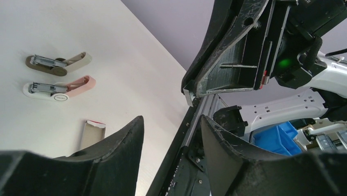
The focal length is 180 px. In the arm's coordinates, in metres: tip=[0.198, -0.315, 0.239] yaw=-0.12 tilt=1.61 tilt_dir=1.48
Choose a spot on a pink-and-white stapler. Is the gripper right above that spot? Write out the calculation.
Pink-and-white stapler: at (61, 89)
Spot straight below the gripper: (80, 185)
Offset right in the image ≈ -0.092 m
Offset up in the image ≈ 0.142 m
Image right, in the arm's axes = (cos(yaw), sin(yaw)) = (cos(-0.12), sin(-0.12)) = (0.993, -0.120)
Image up, in the arm's axes = (-sin(yaw), cos(yaw)) = (0.120, 0.993)
Move = offset right · image right + offset up · image up = -0.092 · (0.993, -0.120) + 0.142 · (0.120, 0.993) = (-0.074, 0.152) m
Goal = tip + move = (0.198, -0.315) + (-0.074, 0.152) = (0.124, -0.163) m
Distance to move = √((-0.074)² + 0.152²) = 0.169 m
Lined up (within 0.02 m)? 0.169 ≥ 0.02, so no
